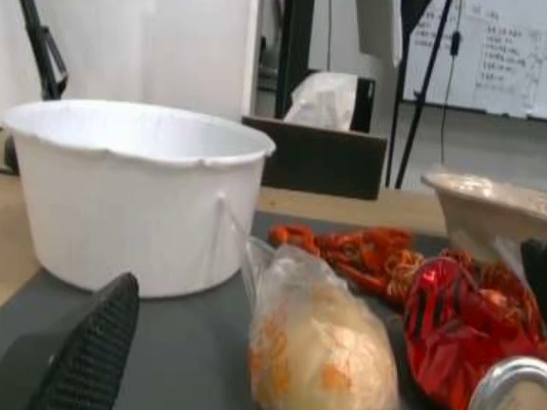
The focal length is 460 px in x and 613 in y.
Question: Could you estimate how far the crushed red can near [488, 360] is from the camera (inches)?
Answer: 10.2 inches

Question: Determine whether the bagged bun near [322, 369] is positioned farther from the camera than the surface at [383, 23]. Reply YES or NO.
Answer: NO

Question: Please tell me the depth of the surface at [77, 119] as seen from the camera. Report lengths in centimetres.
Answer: 47.4 centimetres

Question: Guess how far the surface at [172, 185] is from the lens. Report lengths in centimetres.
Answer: 33.4 centimetres

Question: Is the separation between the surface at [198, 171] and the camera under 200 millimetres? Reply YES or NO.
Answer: NO

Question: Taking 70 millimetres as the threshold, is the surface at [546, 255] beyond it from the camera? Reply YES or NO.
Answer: YES

